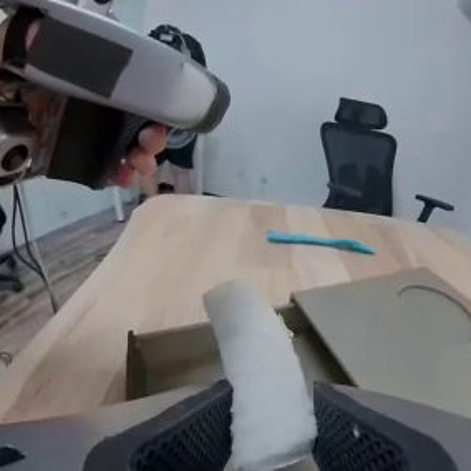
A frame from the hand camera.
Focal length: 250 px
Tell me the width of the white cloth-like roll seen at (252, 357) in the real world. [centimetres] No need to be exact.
Looks like 3 cm.
